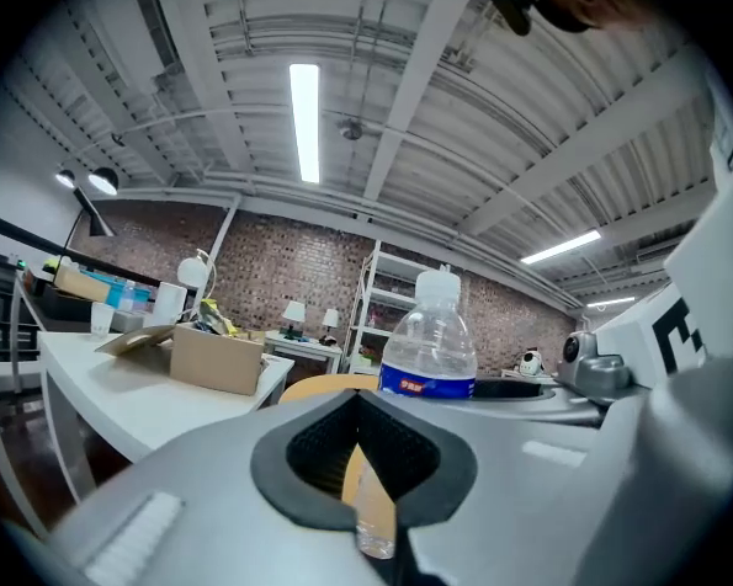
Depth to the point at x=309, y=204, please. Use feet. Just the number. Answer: 8.5
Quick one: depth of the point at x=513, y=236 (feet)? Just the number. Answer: 8.6
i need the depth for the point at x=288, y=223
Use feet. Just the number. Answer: 8.2
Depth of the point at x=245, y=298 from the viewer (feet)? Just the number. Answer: 7.2
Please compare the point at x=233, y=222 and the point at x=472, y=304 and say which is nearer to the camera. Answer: point at x=233, y=222
